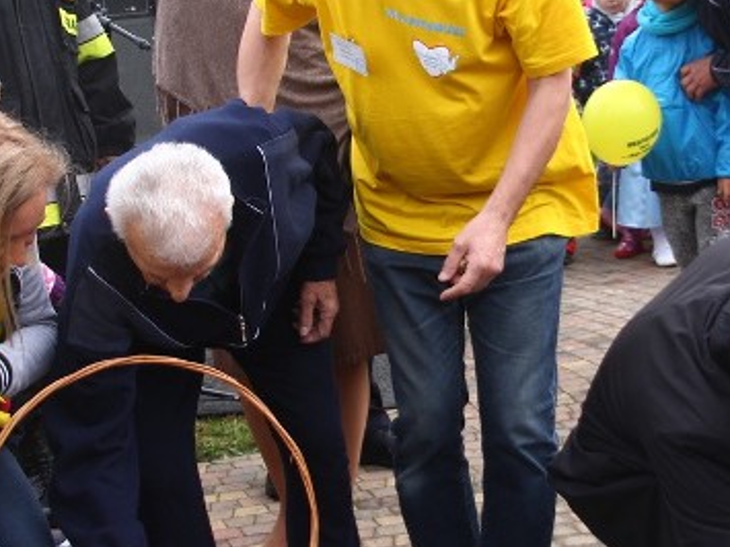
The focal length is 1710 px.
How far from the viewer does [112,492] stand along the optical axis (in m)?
3.73

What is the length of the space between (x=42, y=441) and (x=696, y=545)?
112 inches

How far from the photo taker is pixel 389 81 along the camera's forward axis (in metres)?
4.02

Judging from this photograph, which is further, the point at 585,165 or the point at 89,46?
the point at 89,46

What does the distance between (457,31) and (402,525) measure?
2074 mm

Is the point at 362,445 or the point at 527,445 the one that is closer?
the point at 527,445

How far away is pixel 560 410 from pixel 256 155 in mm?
2935

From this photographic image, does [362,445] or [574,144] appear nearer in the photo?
[574,144]

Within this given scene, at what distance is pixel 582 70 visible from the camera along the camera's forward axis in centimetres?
919

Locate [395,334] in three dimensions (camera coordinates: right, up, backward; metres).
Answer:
(0.08, -0.15, -4.24)

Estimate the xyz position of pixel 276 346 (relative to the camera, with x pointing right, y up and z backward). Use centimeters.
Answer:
(-21, -18, -412)

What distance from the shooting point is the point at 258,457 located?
20.8ft

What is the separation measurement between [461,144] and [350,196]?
416 mm

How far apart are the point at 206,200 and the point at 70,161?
208 cm

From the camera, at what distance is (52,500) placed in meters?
3.79

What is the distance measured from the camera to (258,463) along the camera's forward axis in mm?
6255

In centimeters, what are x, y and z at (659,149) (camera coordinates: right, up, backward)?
(119, 51, -686)

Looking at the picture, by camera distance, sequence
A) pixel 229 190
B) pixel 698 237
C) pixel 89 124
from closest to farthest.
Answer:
1. pixel 229 190
2. pixel 89 124
3. pixel 698 237

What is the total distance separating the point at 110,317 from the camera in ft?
12.1

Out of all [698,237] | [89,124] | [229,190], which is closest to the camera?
[229,190]

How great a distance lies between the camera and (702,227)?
7.11m

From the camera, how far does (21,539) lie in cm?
390

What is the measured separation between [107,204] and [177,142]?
244 mm
